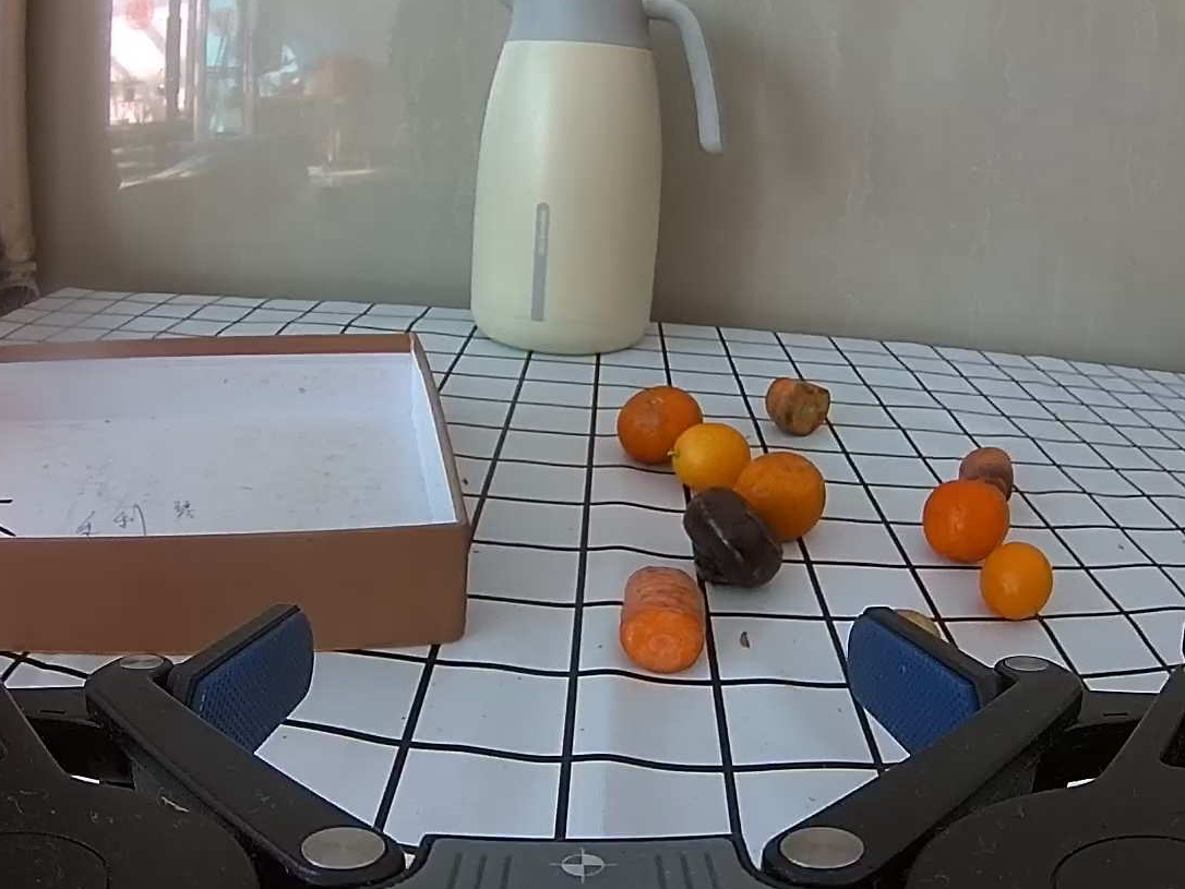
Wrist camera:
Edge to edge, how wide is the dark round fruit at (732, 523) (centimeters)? About 3.0 cm across.
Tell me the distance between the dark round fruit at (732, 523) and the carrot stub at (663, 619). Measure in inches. Just about 2.3 in.
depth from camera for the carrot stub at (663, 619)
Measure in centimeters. The carrot stub at (663, 619) sits about 25.5 cm away.
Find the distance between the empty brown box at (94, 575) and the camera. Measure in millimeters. Roughly 222 mm.
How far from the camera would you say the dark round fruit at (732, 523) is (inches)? Roughly 11.7 in.
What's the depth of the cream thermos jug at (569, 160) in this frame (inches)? That's 20.4 in.
